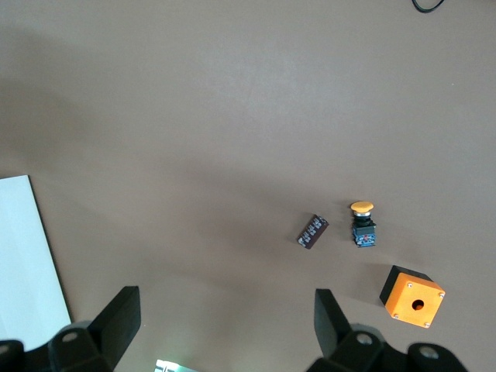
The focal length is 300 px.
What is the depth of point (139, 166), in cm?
57.6
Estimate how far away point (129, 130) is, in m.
0.563
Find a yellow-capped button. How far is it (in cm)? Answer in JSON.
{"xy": [360, 207], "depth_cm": 53.9}
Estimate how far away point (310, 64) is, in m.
0.521
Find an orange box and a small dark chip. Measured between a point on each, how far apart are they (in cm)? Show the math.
Orange box: at (411, 296), depth ≈ 52.8 cm
Small dark chip: at (318, 225), depth ≈ 55.0 cm
Offset across the image ≈ 20.4 cm
Depth offset = 55.0 − 52.8 = 2.2 cm
Straight-line distance = √(offset across the image² + depth offset²) = √(20.4² + 2.2²) = 20.5 cm
